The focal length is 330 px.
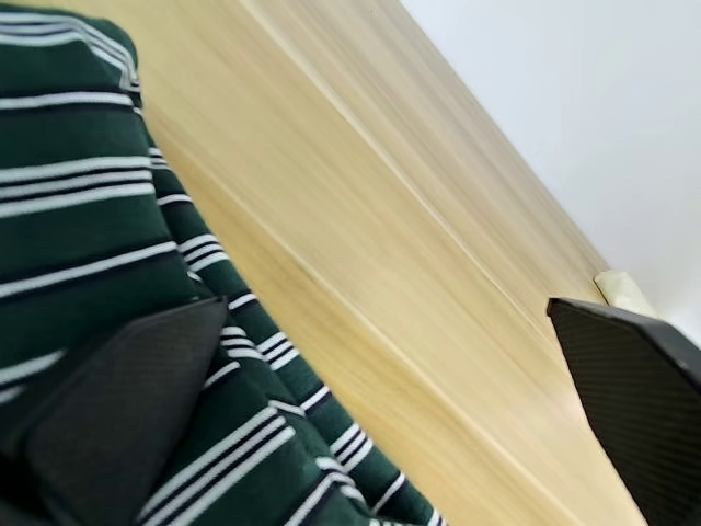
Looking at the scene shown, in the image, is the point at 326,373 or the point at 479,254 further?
the point at 479,254

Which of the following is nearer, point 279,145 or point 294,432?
point 294,432

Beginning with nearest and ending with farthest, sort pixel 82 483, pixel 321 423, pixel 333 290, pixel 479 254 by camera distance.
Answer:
pixel 82 483 < pixel 321 423 < pixel 333 290 < pixel 479 254

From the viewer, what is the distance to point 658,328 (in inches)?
2.42

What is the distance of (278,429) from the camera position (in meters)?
0.094

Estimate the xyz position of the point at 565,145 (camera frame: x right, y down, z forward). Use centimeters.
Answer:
(33.7, -21.8, 53.3)

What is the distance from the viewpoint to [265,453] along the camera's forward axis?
0.294ft

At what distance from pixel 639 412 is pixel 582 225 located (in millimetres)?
637

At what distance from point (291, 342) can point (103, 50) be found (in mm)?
115

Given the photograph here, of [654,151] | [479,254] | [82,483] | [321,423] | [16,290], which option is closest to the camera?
[82,483]

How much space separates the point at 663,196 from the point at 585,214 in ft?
0.343

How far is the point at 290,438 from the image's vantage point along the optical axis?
0.095 meters

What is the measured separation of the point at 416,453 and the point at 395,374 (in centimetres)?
3.3

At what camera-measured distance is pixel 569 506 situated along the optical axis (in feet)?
0.661

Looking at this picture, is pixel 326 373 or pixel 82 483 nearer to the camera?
pixel 82 483

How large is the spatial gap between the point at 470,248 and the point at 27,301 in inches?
10.79

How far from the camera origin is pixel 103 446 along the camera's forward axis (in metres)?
0.052

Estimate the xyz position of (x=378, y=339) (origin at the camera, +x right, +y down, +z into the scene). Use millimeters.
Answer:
(11, 28, 159)

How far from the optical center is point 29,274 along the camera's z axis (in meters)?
0.078

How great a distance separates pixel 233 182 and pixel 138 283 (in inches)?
2.94

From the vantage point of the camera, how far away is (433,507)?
130 mm

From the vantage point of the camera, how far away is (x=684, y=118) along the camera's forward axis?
1.508ft

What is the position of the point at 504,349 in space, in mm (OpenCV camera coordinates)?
(109, 49, 243)
